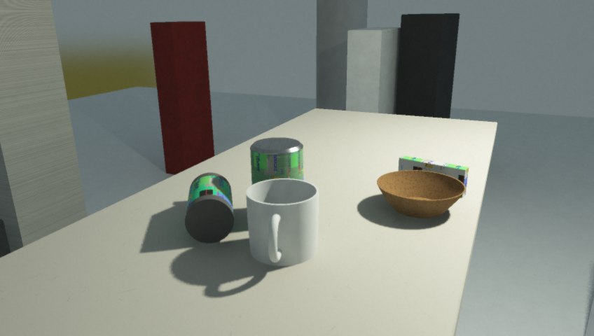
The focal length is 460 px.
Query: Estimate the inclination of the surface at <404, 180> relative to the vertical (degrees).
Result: Around 34 deg.
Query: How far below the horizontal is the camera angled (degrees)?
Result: Around 18 deg.
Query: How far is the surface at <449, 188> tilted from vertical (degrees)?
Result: Around 35 deg.
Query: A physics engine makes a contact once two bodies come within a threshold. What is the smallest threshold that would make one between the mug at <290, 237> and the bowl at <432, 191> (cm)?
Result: Around 12.9 centimeters.
